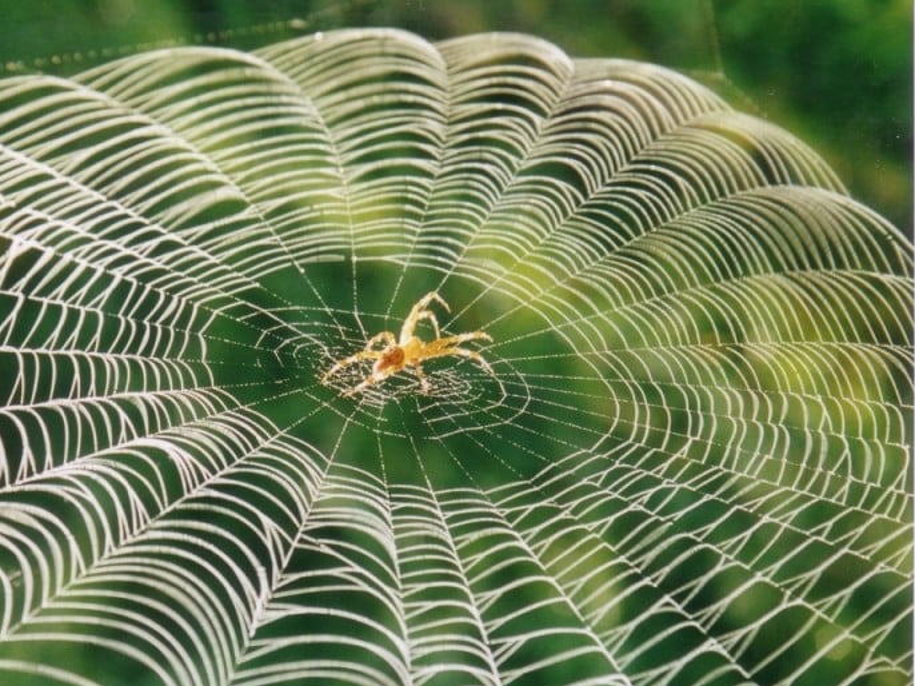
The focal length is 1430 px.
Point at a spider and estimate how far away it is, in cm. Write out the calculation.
Position in the image: (410, 349)
Opposite edges: (322, 377), (486, 332)
Span in the image = sqrt((486 - 322)**2 + (377 - 332)**2) = 170 px
True span ~ 2.5 cm
Distance from the camera = focal length * true span / span in the image = 1430 * 2.5 / 170 = 21.0 cm
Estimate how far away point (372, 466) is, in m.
0.205
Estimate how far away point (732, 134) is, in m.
0.204
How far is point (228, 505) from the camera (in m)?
0.198
